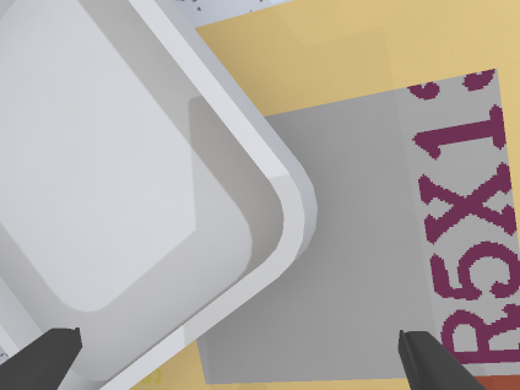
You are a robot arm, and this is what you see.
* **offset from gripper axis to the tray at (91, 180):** Left: 6 centimeters; up: 1 centimeter.
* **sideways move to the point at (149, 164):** Left: 4 centimeters.
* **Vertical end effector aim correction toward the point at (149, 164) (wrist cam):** Up.
